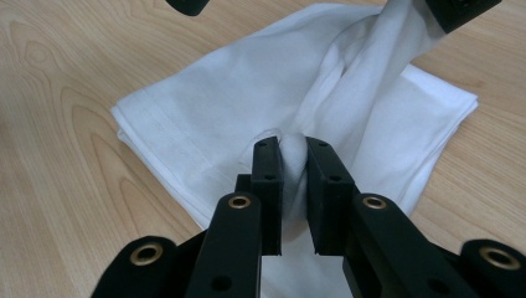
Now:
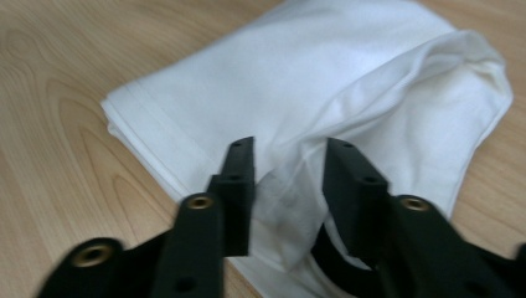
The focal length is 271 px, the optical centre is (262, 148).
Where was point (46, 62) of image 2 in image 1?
[61, 71]
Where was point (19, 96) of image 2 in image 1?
[35, 102]
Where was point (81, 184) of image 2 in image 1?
[90, 185]
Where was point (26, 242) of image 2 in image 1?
[37, 238]
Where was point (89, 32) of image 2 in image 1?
[102, 44]
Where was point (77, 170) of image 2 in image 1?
[86, 172]
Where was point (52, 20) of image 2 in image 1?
[68, 32]
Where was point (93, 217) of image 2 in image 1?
[100, 216]
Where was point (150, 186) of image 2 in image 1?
[154, 188]
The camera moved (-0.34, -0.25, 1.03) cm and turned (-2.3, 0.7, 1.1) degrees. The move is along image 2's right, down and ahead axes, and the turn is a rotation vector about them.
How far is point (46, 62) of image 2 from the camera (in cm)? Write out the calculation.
Same point in image 1: (61, 71)
Lens distortion: small
With the camera's turn undone = (61, 71) rotated by (2.3, -0.7, -1.1) degrees = (52, 62)
Parallax in x = 52 - 46 = 6 px, too small to triangulate
Estimated depth ~ 22.3 cm
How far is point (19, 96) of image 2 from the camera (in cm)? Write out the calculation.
Same point in image 1: (35, 102)
Lens distortion: small
With the camera's turn undone = (35, 102) rotated by (2.3, -0.7, -1.1) degrees = (27, 95)
Parallax in x = 27 - 19 = 8 px, too small to triangulate
Estimated depth ~ 20.4 cm
